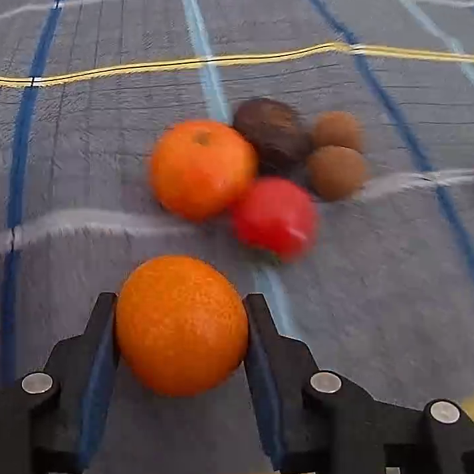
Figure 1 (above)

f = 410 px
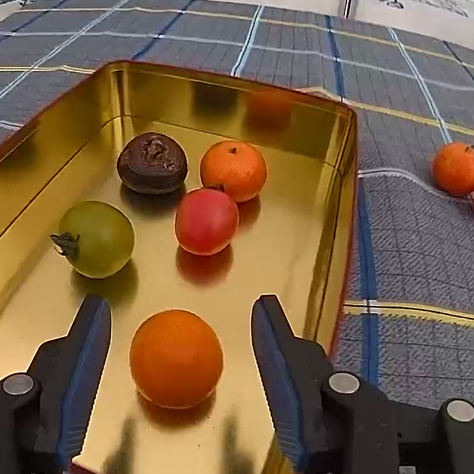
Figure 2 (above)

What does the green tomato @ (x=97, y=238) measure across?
3.7 cm
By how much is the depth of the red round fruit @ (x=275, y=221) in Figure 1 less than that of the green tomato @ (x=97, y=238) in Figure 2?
4.2 cm
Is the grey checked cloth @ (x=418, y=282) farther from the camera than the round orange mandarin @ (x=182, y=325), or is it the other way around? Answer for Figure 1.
the grey checked cloth
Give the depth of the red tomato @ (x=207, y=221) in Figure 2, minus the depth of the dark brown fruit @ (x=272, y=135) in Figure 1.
2.9 cm
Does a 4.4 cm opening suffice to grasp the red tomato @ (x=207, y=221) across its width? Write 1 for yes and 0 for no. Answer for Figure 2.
1
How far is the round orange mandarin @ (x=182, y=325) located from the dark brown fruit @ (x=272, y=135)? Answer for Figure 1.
10.1 cm
